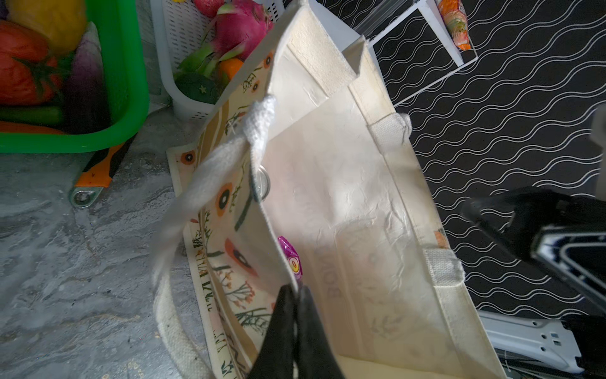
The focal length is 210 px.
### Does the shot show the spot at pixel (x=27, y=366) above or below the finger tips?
below

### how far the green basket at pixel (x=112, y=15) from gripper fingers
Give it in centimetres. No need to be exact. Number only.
39

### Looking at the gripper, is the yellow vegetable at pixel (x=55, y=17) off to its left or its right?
left

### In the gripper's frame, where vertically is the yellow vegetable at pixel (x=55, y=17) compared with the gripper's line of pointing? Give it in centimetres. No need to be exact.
up by 13

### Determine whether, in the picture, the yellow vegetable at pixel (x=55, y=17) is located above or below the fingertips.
above

